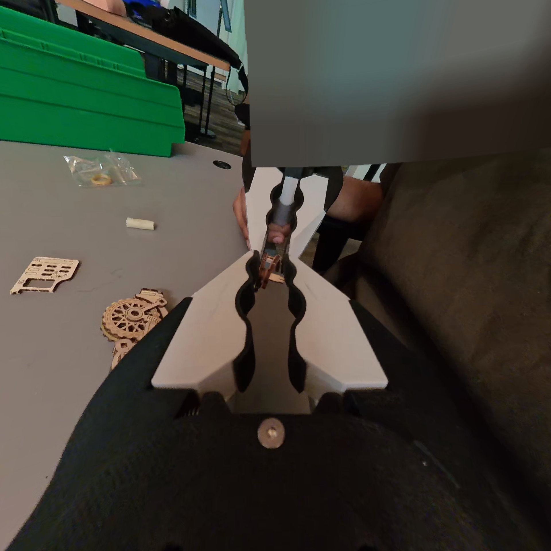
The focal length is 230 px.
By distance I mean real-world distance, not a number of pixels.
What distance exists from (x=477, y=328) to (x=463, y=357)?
0.02 m

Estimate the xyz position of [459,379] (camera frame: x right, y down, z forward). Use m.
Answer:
(0.119, 0.068, 0.150)

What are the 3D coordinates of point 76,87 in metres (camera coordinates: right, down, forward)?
(-0.236, -0.224, 0.275)

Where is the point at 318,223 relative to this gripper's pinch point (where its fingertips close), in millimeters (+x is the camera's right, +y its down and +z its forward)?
(35, -27, 34)

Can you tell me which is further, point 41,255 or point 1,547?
point 41,255

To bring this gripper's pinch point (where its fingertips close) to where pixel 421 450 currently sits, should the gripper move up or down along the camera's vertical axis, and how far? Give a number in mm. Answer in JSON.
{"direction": "down", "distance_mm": 53}

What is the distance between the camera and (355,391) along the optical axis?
0.06 m

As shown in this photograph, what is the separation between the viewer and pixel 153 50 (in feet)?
3.73

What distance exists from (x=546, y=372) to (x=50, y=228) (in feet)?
1.19

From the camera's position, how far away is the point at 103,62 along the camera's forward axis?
401 mm

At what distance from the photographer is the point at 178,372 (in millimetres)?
66

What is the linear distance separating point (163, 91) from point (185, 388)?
402mm

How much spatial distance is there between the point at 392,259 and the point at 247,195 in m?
0.14

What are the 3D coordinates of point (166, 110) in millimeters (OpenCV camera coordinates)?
(-159, -240, 336)

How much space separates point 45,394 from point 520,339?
263 millimetres

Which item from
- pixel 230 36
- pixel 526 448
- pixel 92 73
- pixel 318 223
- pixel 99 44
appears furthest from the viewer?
pixel 230 36

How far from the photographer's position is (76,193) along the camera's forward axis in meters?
0.26

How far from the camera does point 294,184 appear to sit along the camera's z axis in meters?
0.23

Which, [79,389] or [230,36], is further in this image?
[230,36]

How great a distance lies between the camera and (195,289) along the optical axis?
216 mm

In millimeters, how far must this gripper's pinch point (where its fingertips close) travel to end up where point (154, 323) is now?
94

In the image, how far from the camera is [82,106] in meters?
0.29

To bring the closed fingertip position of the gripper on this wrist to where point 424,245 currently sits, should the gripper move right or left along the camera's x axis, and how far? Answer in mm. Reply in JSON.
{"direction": "right", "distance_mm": 125}

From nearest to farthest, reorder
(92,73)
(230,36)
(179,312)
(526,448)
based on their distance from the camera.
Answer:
(179,312) < (526,448) < (92,73) < (230,36)

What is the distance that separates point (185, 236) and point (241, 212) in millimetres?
72

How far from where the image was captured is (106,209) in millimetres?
252
